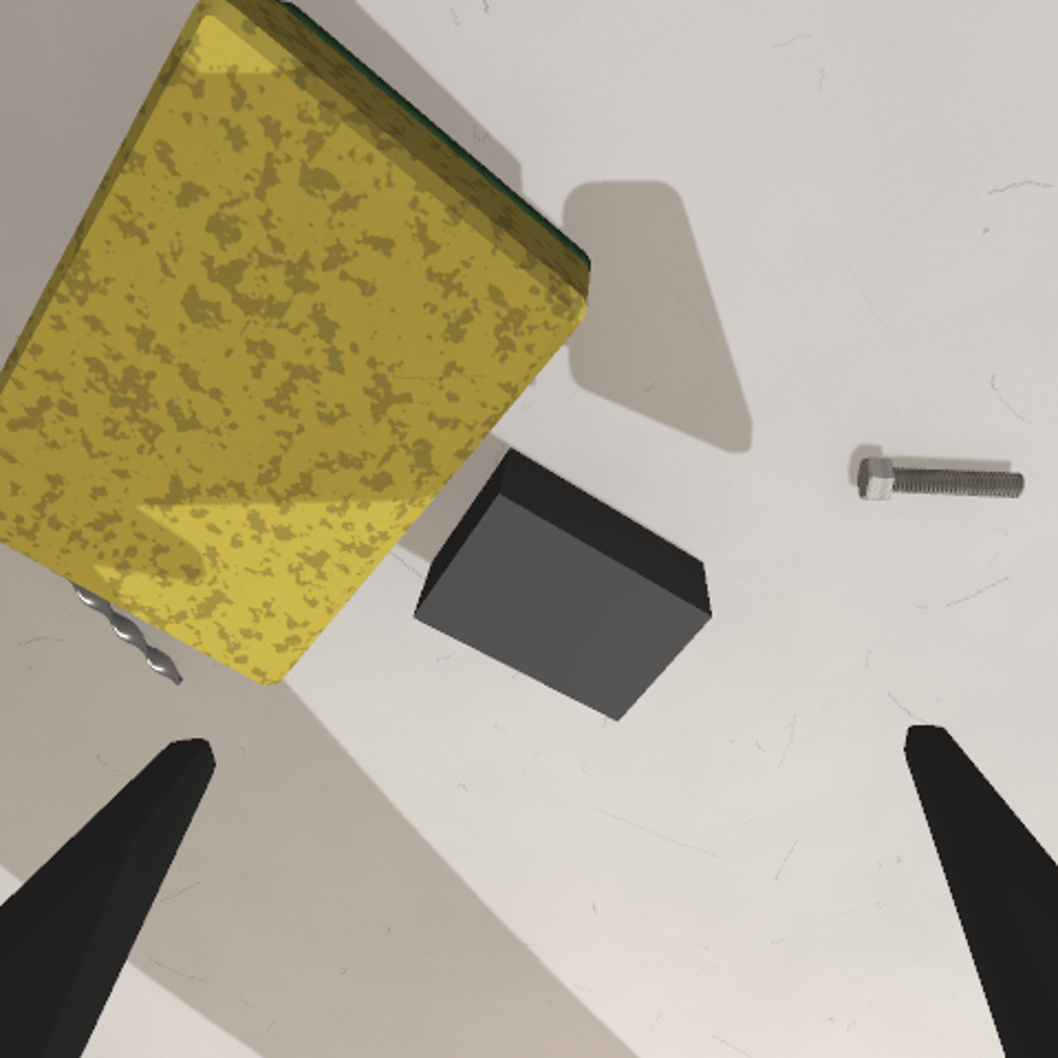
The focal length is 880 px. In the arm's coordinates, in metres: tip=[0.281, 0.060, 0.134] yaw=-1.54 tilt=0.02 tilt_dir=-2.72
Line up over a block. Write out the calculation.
Block: pixel (565, 589)
Going straight down, the gripper lands at: (574, 567)
Gap right in the picture ≈ -0.002 m
Gap up in the picture ≈ -0.005 m
Picture right, in the arm's axes = (cos(yaw), sin(yaw)) = (cos(-1.54), sin(-1.54)) = (0.031, -1.000)
Picture up, in the arm's axes = (-sin(yaw), cos(yaw)) = (1.000, 0.031)
Move = gap right · picture right + gap up · picture up = -0.002 · (0.031, -1.000) + (-0.005) · (1.000, 0.031) = (-0.005, 0.002) m
Goal = tip + move = (0.281, 0.060) + (-0.005, 0.002) = (0.276, 0.062) m
Distance to move = √((-0.005)² + 0.002²) = 0.005 m
Lined up to begin with (within 0.02 m)? 0.005 < 0.02, so yes
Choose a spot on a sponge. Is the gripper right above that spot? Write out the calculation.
Sponge: pixel (263, 344)
Going straight down, the gripper lands at: (574, 567)
Gap right in the picture ≈ -0.042 m
Gap up in the picture ≈ 0.045 m
Picture right, in the arm's axes = (cos(yaw), sin(yaw)) = (cos(-1.54), sin(-1.54)) = (0.031, -1.000)
Picture up, in the arm's axes = (-sin(yaw), cos(yaw)) = (1.000, 0.031)
Move = gap right · picture right + gap up · picture up = -0.042 · (0.031, -1.000) + 0.045 · (1.000, 0.031) = (0.044, 0.043) m
Goal = tip + move = (0.281, 0.060) + (0.044, 0.043) = (0.325, 0.103) m
Distance to move = √(0.044² + 0.043²) = 0.062 m
Lined up (within 0.02 m)? 0.062 ≥ 0.02, so no
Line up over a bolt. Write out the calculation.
Bolt: pixel (933, 481)
Going straight down, the gripper lands at: (574, 567)
Gap right in the picture ≈ 0.068 m
Gap up in the picture ≈ 0.009 m
Picture right, in the arm's axes = (cos(yaw), sin(yaw)) = (cos(-1.54), sin(-1.54)) = (0.031, -1.000)
Picture up, in the arm's axes = (-sin(yaw), cos(yaw)) = (1.000, 0.031)
Move = gap right · picture right + gap up · picture up = 0.068 · (0.031, -1.000) + 0.009 · (1.000, 0.031) = (0.011, -0.068) m
Goal = tip + move = (0.281, 0.060) + (0.011, -0.068) = (0.292, -0.008) m
Distance to move = √(0.011² + (-0.068)²) = 0.069 m
Lined up to begin with (within 0.02 m)? 0.069 ≥ 0.02, so no
